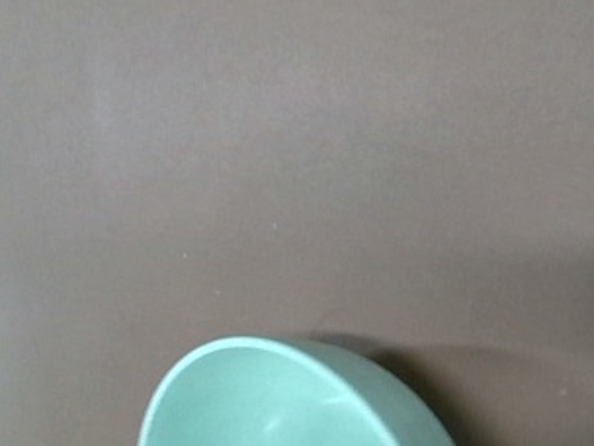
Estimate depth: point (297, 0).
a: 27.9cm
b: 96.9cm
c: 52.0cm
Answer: a
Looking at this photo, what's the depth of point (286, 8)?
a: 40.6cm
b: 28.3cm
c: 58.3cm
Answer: b
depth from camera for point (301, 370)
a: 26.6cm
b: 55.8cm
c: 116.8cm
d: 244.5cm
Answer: a
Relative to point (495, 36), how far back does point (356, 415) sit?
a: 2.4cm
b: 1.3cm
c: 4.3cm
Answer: c
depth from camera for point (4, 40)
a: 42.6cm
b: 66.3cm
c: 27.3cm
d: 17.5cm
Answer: a
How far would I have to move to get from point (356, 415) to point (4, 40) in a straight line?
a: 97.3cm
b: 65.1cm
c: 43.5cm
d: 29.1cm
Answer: d
